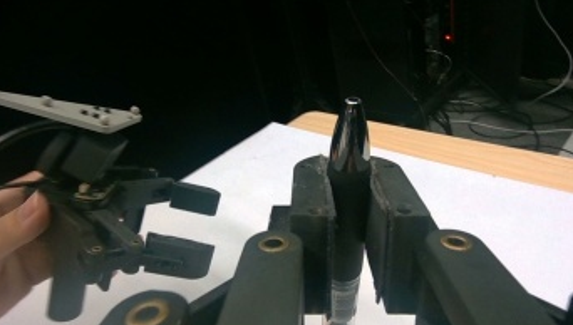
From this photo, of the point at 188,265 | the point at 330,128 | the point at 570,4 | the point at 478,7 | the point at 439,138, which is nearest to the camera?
the point at 188,265

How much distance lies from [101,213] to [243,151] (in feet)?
1.237

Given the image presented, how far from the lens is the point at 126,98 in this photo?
119.3 cm

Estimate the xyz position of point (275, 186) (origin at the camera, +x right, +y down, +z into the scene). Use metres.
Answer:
(-0.014, 0.033, 0.506)

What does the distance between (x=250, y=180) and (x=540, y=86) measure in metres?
1.573

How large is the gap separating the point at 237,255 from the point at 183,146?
3.383 feet

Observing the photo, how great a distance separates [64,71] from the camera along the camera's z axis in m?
1.051

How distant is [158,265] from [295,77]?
1443mm

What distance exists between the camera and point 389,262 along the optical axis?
75mm

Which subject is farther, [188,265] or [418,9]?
[418,9]

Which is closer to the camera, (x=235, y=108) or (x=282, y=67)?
(x=235, y=108)

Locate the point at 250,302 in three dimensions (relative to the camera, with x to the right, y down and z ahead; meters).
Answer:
(-0.005, 0.020, 0.053)

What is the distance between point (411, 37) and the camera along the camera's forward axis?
157.5 centimetres

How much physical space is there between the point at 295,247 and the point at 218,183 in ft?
1.620

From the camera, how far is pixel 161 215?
0.515 m

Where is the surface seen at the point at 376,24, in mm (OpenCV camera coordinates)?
(355, -546, 1416)

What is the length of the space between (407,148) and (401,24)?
103.1 centimetres

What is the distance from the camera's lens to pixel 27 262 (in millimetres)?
270

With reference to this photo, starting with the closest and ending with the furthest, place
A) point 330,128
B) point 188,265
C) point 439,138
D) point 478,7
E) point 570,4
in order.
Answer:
1. point 188,265
2. point 439,138
3. point 330,128
4. point 570,4
5. point 478,7

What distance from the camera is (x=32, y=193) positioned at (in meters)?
0.244

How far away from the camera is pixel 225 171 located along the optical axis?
572mm

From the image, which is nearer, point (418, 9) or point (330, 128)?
point (330, 128)

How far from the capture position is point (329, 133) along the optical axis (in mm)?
627
